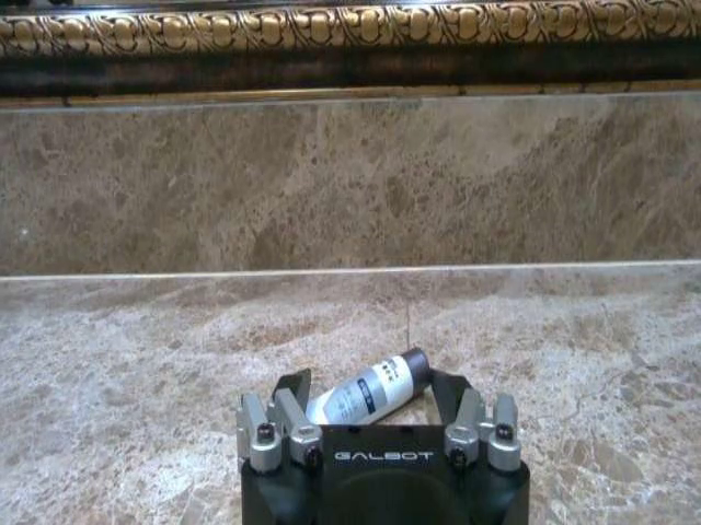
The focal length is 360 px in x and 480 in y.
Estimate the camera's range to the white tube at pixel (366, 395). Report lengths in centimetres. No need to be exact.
Maybe 21 cm.
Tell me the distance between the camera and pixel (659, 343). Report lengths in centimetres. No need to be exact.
Somewhere near 26 cm.
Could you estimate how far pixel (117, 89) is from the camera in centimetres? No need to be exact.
Looks like 31 cm.
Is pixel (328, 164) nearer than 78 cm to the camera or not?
Yep
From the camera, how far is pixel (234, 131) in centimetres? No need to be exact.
It's 32 cm away.
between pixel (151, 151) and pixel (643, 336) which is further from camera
Pixel (151, 151) is the more distant one.
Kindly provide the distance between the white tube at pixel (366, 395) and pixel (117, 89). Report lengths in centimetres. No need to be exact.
It comes to 29 cm.
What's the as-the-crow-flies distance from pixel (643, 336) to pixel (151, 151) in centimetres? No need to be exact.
43 cm
